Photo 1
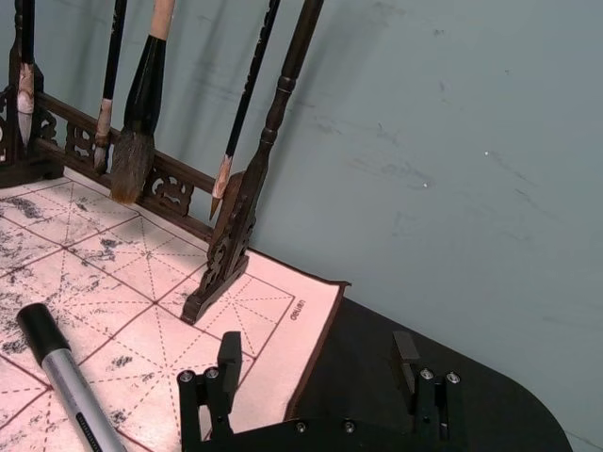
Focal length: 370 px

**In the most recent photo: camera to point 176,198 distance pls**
I'd estimate 34.3 cm.

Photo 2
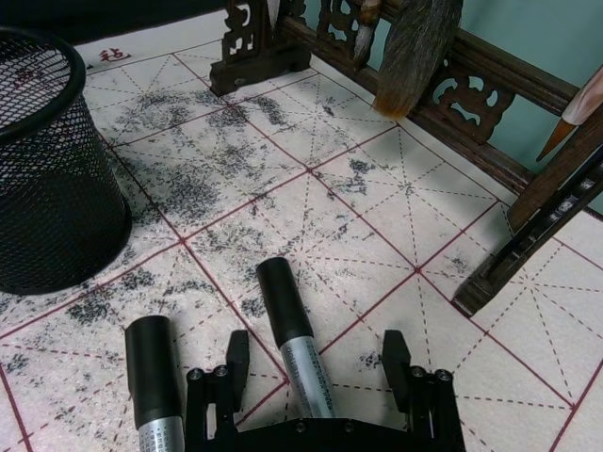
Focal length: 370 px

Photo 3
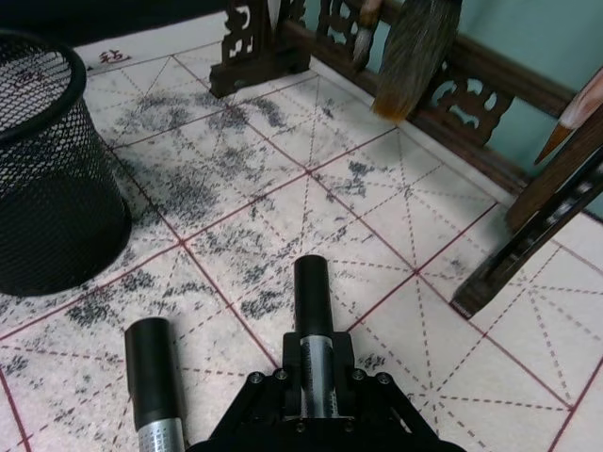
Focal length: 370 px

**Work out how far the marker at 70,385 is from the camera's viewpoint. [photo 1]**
That's 22.4 cm.

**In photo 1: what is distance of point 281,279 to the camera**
Roughly 41.8 cm from the viewpoint.

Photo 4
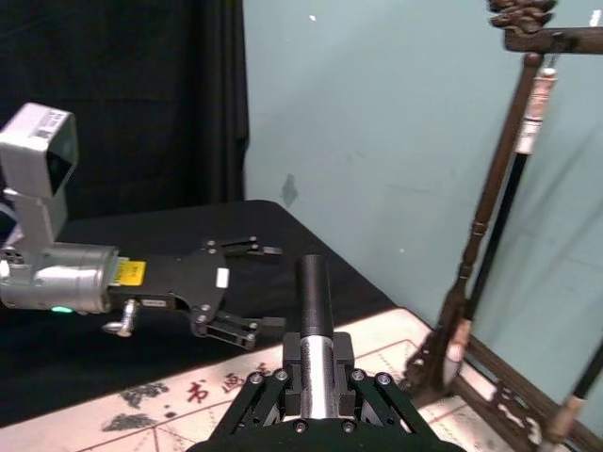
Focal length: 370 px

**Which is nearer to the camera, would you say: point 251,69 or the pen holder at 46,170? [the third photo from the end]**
The pen holder at 46,170 is closer to the camera.

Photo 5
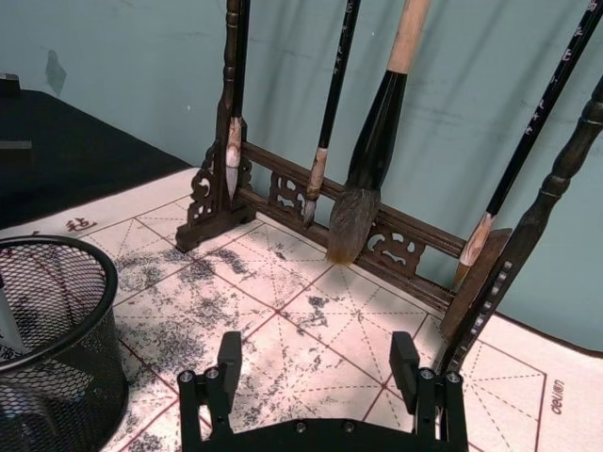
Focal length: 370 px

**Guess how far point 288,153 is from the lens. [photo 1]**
Roughly 41.3 cm from the viewpoint.

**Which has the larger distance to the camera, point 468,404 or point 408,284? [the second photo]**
I think point 408,284.

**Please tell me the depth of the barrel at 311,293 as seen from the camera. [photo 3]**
That's 17.1 cm.

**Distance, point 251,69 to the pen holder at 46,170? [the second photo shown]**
Around 21.2 cm.

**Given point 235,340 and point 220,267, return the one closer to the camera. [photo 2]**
Point 235,340 is in front.

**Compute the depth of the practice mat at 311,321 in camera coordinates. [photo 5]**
It's about 31.3 cm away.

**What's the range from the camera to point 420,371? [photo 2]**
Roughly 13.8 cm from the viewpoint.

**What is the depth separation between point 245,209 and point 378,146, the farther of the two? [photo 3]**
That's about 5.5 cm.

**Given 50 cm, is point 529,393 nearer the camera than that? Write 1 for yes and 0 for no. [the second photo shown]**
1

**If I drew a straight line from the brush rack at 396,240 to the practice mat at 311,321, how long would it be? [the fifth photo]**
I get 10.0 cm.

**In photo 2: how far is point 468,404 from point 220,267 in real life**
My estimate is 14.6 cm.

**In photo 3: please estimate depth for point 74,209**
17.3 cm or so.

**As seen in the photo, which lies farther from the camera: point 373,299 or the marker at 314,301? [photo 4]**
Point 373,299 is deeper.

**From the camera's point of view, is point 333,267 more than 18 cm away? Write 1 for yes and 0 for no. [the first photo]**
1

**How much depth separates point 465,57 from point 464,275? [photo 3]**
Just about 3.6 cm.

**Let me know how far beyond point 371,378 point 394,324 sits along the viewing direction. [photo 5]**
Around 5.1 cm, I think.

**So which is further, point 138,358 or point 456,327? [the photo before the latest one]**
I think point 138,358.

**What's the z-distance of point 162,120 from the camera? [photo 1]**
44.2 cm.

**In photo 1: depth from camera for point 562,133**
Roughly 33.4 cm from the viewpoint.

